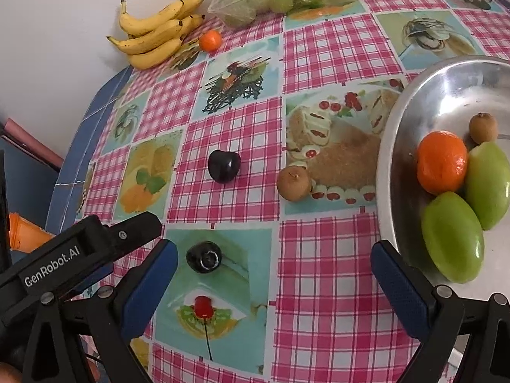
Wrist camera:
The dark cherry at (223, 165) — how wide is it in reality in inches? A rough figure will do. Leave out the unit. 1
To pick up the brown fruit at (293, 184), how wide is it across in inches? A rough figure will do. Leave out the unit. 1
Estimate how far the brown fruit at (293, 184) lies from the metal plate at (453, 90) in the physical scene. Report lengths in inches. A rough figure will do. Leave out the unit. 6
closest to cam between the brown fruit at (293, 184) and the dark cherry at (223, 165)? brown fruit
